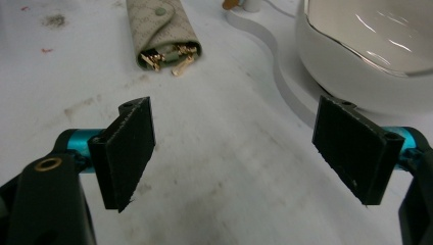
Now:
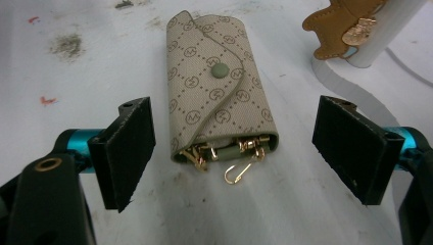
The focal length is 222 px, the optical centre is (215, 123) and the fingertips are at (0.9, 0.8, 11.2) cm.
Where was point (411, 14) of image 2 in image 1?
out of view
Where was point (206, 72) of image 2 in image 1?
[153, 14]
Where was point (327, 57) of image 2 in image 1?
[230, 7]
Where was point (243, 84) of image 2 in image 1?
[176, 19]
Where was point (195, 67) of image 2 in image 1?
[146, 13]
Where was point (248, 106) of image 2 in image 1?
[180, 29]
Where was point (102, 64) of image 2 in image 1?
[83, 29]
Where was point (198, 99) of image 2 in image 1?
[149, 26]
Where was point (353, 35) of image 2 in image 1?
out of view
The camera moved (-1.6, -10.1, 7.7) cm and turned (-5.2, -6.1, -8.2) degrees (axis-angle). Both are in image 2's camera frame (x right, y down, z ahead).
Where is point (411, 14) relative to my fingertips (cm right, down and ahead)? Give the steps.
Match in image 1: out of view, so can't triangulate
Depth: about 12.5 cm
Right of the camera = (x - centre x) * depth / focal length = (411 - 215) * 12.5 / 222 = 11.0 cm
Down from the camera = (y - centre y) * depth / focal length = (14 - 123) * 12.5 / 222 = -6.1 cm
Offset = (right, down, depth) - fingertips = (11.0, -6.1, 12.5) - (0.9, 0.8, 11.2) = (10.1, -6.9, 1.3) cm
Between the fingers? no
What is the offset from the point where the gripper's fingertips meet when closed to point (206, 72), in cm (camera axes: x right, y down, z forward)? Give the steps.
Match in image 1: (153, 14)
Lens distortion: small
Corrected for the turn = (153, 14) rotated by (5.2, 6.1, 8.2) degrees = (193, -16)
Shift in y = -16 - 72 = -88 px
Pixels from centre = -16 - 123 = -139 px
Depth = (focal length * move down - pixels from centre * move ahead) / shift = (222 * (-10.1) - (-139) * 7.7) / (-88) = (-2242.2 - (-1070.3)) / (-88) = -1171.9 / (-88) = 13.3 cm
Right of the camera = (x - centre x) * depth / focal length = (206 - 215) * 13.3 / 222 = -0.5 cm
Down from the camera = (y - centre y) * depth / focal length = (72 - 123) * 13.3 / 222 = -3.1 cm
Offset = (right, down, depth) - fingertips = (-0.5, -3.1, 13.3) - (0.9, 0.8, 11.2) = (-1.4, -3.9, 2.1) cm
Between the fingers? no
